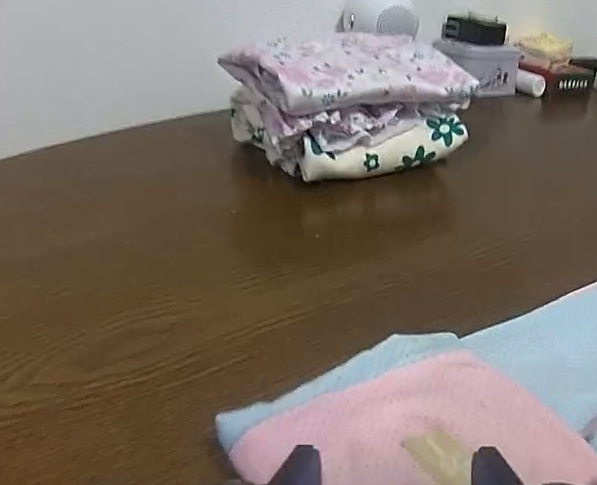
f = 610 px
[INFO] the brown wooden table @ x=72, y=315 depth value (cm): 31
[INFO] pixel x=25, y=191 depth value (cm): 46
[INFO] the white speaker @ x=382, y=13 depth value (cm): 63
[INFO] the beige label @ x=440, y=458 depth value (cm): 19
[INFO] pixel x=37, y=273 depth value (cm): 35
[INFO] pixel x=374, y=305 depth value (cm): 32
